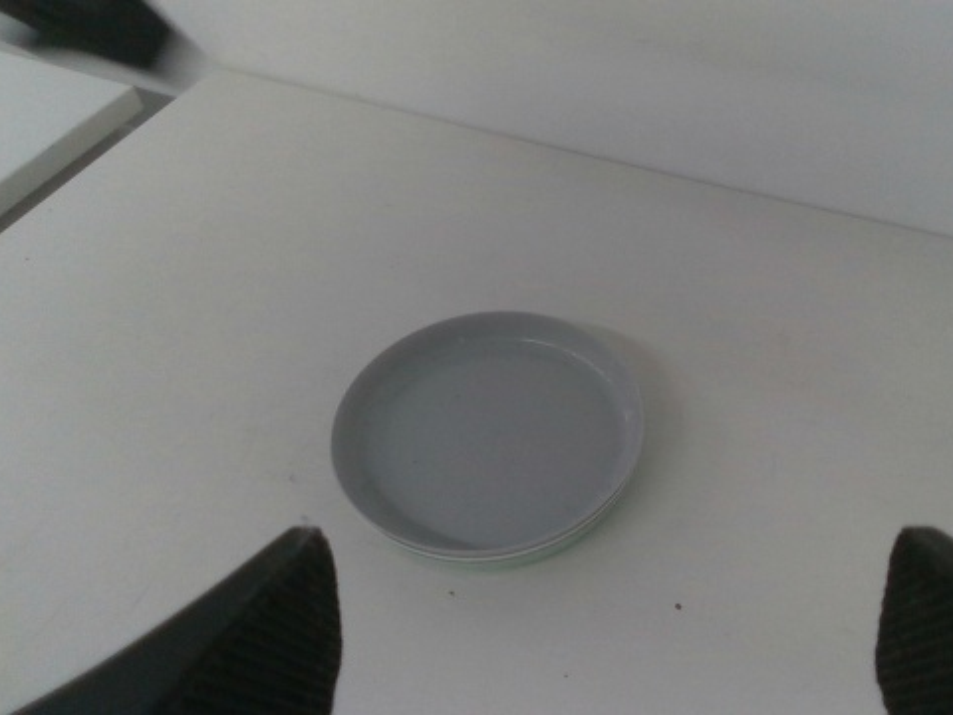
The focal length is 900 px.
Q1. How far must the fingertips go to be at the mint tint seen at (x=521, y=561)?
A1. 38.9 centimetres

